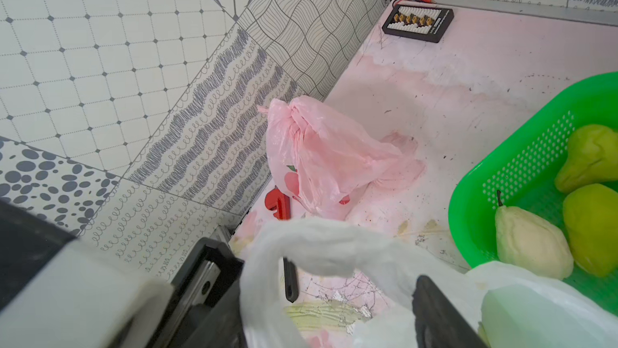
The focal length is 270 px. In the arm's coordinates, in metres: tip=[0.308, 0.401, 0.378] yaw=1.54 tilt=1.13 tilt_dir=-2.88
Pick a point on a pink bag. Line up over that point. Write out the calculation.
Pink bag: pixel (325, 157)
Going straight down, the gripper lands at: (471, 322)
Error right in the picture ≈ -0.141 m
Error up in the picture ≈ 0.201 m
Picture right, in the arm's axes = (cos(yaw), sin(yaw)) = (cos(1.54), sin(1.54)) = (0.031, 1.000)
Picture up, in the arm's axes = (-sin(yaw), cos(yaw)) = (-1.000, 0.031)
Move = error right × picture right + error up × picture up = -0.141 × (0.031, 1.000) + 0.201 × (-1.000, 0.031) = (-0.205, -0.135) m
Target = tip + move = (0.308, 0.401) + (-0.205, -0.135) = (0.103, 0.266) m
Length of the move = √((-0.205)² + (-0.135)²) = 0.245 m
Already lined up (within 0.02 m)? 0.245 ≥ 0.02, so no
